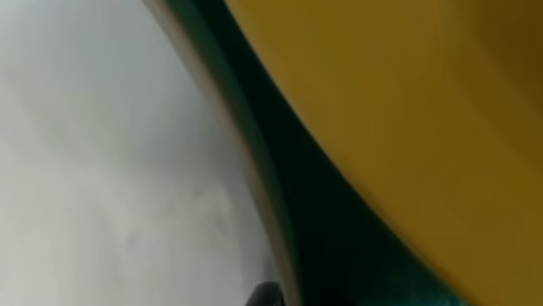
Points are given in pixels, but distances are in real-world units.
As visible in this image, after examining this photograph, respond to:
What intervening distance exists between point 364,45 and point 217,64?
0.069 ft

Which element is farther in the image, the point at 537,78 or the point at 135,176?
the point at 135,176

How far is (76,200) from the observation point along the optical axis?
110mm

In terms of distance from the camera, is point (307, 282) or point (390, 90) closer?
point (390, 90)

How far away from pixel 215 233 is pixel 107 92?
27 mm

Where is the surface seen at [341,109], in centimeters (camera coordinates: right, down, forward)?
(0.9, -0.6, 8.5)

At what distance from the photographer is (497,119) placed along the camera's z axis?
8.2 centimetres

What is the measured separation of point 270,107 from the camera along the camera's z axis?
0.304 feet

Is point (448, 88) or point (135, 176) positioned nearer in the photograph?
point (448, 88)

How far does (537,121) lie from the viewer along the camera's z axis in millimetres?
81

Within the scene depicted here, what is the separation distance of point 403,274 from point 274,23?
41mm

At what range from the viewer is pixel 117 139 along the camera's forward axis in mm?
102

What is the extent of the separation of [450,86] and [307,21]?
2.0 centimetres

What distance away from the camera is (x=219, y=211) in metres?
0.101

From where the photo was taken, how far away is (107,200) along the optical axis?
108 mm

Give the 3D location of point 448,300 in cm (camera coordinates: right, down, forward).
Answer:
(2.5, 2.1, 9.7)

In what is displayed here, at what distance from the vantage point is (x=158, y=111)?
0.317 ft

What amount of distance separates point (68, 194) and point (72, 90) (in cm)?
1.9

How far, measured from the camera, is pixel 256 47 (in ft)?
0.275

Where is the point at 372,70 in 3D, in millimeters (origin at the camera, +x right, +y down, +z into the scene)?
(13, -10, 82)
